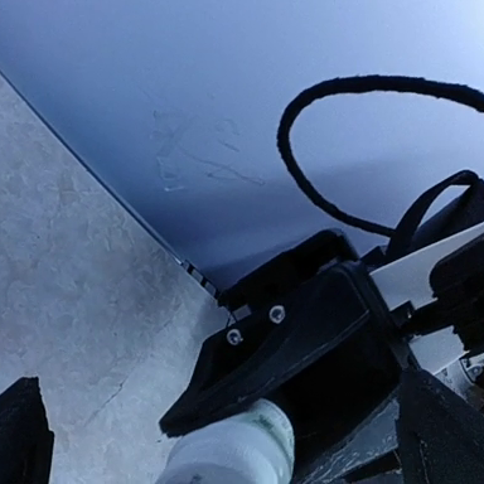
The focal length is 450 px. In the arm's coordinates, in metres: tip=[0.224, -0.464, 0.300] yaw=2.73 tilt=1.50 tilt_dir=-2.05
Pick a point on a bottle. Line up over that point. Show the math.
Bottle: at (245, 449)
Where the gripper would land: (198, 415)
Error right in the image ≈ 0.002 m
Error up in the image ≈ -0.014 m
Image right, in the arm's axes = (cos(yaw), sin(yaw)) = (cos(2.73), sin(2.73)) = (-0.916, 0.400)
Image up, in the arm's axes = (-sin(yaw), cos(yaw)) = (-0.400, -0.916)
Move = error right · image right + error up · image up = 0.002 · (-0.916, 0.400) + (-0.014) · (-0.400, -0.916) = (0.004, 0.014) m
New position = tip + move = (0.224, -0.464) + (0.004, 0.014) = (0.228, -0.450) m
Length of the move = √(0.004² + 0.014²) = 0.015 m
Already lined up (within 0.02 m)? 0.015 < 0.02, so yes
